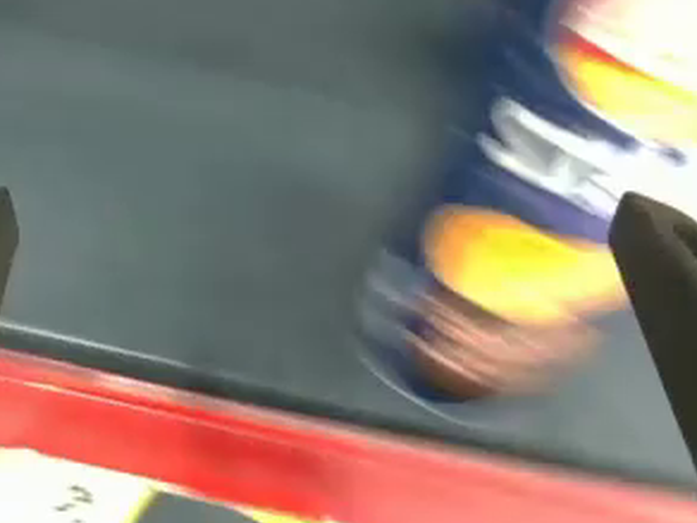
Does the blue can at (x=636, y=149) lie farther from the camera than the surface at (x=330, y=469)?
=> no
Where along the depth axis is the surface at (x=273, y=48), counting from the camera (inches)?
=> 12.6 inches
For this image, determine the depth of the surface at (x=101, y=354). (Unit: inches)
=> 9.0 inches
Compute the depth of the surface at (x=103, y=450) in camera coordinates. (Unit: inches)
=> 9.3 inches
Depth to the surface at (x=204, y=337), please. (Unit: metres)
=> 0.238 metres
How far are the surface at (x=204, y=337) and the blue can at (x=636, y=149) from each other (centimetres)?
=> 14.2 centimetres
